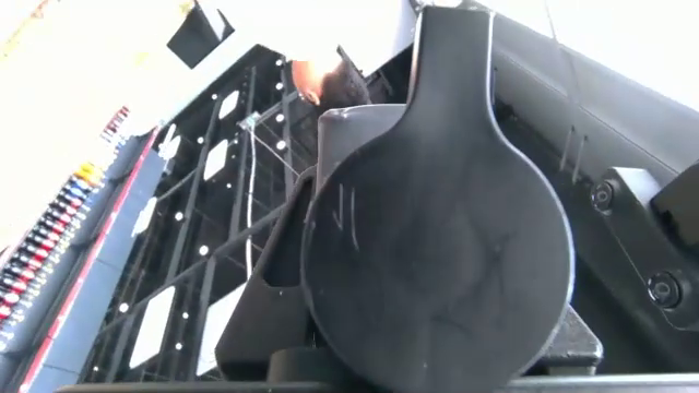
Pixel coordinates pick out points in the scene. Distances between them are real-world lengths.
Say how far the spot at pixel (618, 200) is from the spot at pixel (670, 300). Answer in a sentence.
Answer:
The distance separating the spot at pixel (618, 200) and the spot at pixel (670, 300) is roughly 2.5 inches.
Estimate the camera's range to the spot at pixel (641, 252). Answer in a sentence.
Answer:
The spot at pixel (641, 252) appears at a camera distance of 7.9 inches.
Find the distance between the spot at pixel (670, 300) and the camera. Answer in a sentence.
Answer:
The distance from the camera to the spot at pixel (670, 300) is 7.1 inches.
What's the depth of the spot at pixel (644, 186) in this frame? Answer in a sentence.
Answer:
The spot at pixel (644, 186) has a depth from the camera of 8.3 inches.
